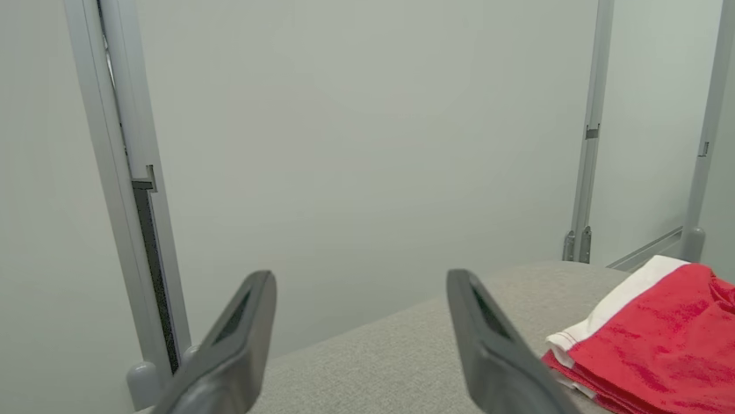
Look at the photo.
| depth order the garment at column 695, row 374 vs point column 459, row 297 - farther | garment at column 695, row 374 |
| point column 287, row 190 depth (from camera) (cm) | 65.0 |
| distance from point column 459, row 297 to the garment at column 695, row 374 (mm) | 250 |
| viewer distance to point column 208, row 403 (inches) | 2.5 |
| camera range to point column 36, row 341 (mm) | 486 |
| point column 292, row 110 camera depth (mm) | 634 |
